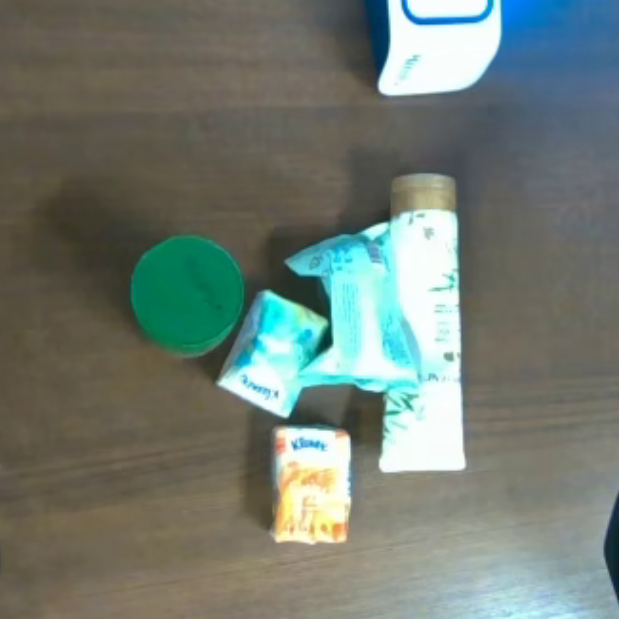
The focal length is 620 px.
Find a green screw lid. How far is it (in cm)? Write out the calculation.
Location: (187, 286)
Opposite edges: (187, 237), (187, 355)
Size in the image = 355 - 237 = 118 px
True size ~ 6.9 cm
Depth = focal length * true size / size in the image = 620 * 6.9 / 118 = 36.3 cm
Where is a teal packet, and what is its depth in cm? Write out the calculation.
Location: (366, 362)
Opposite edges: (331, 239), (360, 387)
Size in the image = sqrt((360 - 331)**2 + (387 - 239)**2) = 151 px
True size ~ 10.5 cm
Depth = focal length * true size / size in the image = 620 * 10.5 / 151 = 43.1 cm
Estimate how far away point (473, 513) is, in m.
0.46
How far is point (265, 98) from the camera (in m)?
0.48
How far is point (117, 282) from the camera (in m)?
0.44
